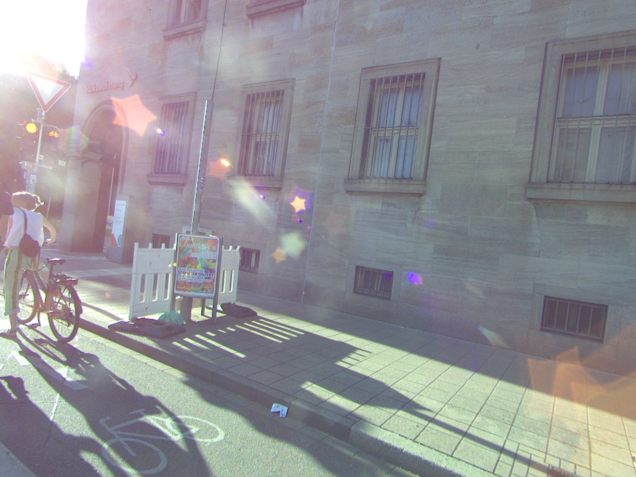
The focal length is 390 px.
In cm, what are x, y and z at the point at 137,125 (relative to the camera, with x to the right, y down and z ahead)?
(-547, -329, 1236)

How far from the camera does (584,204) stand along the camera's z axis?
5.61 meters

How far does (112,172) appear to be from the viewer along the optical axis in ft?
49.7

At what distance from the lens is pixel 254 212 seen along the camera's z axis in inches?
369

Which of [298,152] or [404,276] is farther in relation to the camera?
[298,152]

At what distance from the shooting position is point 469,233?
21.5 ft

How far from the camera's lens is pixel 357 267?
7.81m

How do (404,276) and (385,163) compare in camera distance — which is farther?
(385,163)

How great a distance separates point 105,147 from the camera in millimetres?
14837

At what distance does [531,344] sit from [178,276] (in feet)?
17.9

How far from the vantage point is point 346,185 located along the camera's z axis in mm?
7875

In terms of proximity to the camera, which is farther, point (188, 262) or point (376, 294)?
point (376, 294)

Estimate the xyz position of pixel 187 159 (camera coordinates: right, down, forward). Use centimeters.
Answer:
(-350, -203, 1085)

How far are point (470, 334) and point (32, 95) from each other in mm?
9523

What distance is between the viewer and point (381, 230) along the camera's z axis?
7.47 m

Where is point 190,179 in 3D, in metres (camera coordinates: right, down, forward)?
(-3.40, -1.52, 10.74)

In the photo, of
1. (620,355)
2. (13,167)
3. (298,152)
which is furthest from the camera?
(13,167)

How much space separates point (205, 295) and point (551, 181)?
553cm

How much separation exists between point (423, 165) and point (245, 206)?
4442mm

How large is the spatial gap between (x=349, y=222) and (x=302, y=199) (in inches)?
51.0

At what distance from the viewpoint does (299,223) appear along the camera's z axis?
8616 millimetres

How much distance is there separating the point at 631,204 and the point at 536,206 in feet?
3.95

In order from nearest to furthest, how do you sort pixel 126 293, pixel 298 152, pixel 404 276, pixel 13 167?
pixel 404 276
pixel 126 293
pixel 298 152
pixel 13 167
